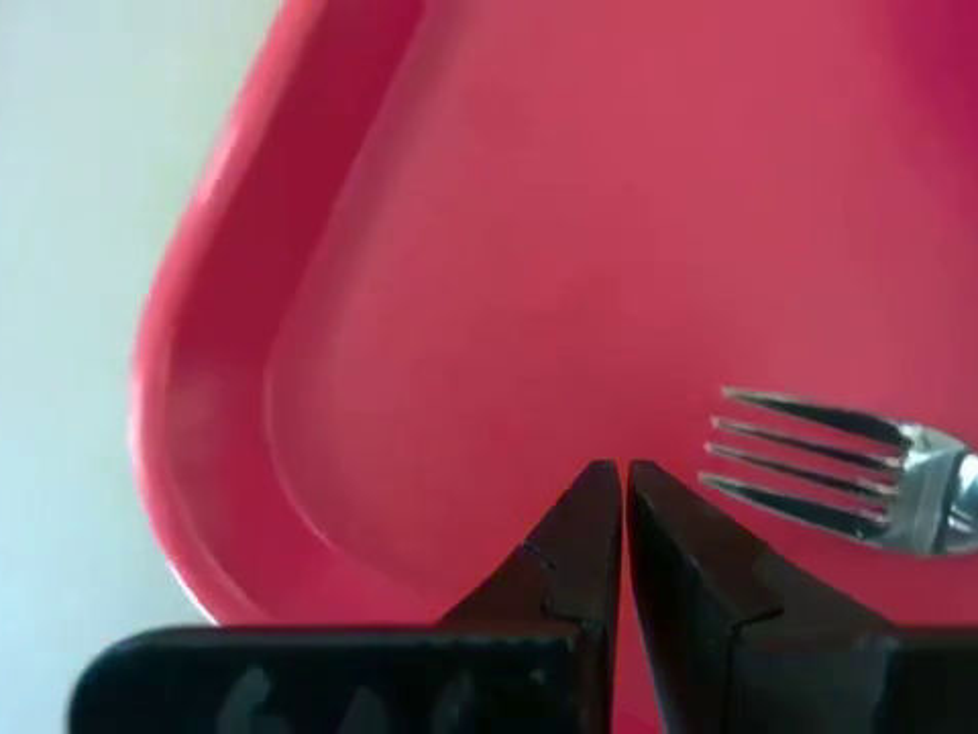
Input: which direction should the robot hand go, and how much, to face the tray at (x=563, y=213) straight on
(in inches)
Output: Relative to where the gripper currently aims, the tray lies 0.4 in to the left and 1.4 in up.
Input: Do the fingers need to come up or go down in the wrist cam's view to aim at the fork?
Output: Aiming the end effector at the fork requires, in the camera image, a move down.
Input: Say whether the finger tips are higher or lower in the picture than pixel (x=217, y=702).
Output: In the picture, the finger tips appear higher than pixel (x=217, y=702).
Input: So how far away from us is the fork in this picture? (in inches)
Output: In this image, the depth of the fork is roughly 5.9 in.
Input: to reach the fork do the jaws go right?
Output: Yes.
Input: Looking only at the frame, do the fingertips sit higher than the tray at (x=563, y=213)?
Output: No.
